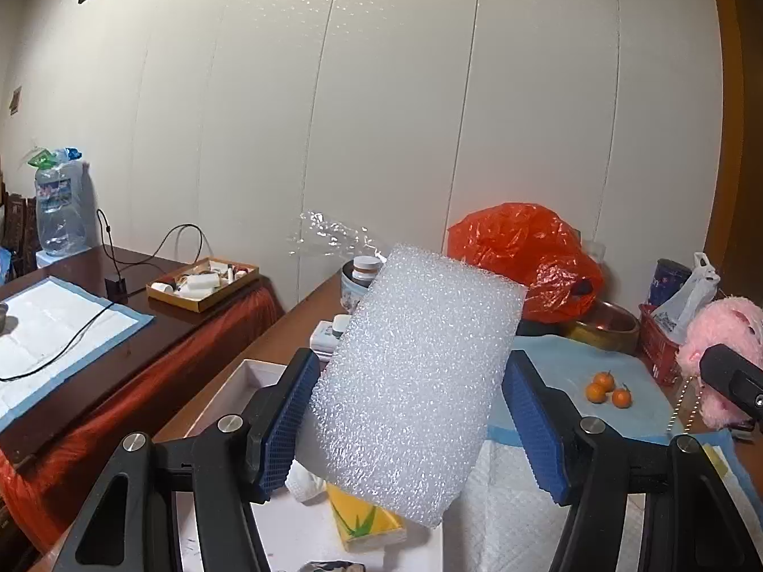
How far would I have to move to get from the white foam block at (415,390) to the white tray at (311,527) in a straight line? Don't use digits.
Answer: Twenty-six centimetres
From this photo, how wide is the white foam block at (415,390)? Don't use digits.
Answer: Five centimetres
Camera distance of the yellow tissue pack at (365,524)? Don't use digits.
Answer: Twenty-two centimetres
Hey, which is nearer the camera, the white foam block at (415,390) or the white tray at (311,527)?
Answer: The white foam block
